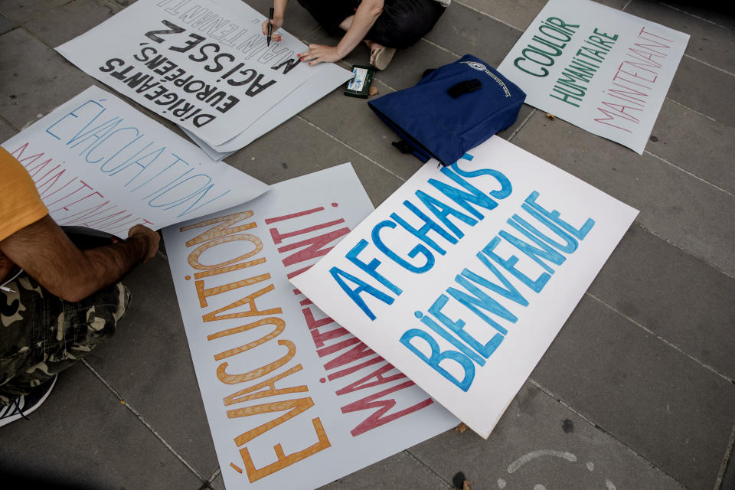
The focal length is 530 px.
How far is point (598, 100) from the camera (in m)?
1.574
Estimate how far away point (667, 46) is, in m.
1.754
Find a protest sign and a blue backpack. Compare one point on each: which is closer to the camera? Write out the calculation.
Protest sign: pixel (468, 274), depth ≈ 123.9 cm
Blue backpack: pixel (450, 109), depth ≈ 139.0 cm
Compare the depths: 123.9 < 139.0
Answer: protest sign
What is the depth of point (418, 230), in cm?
129.9
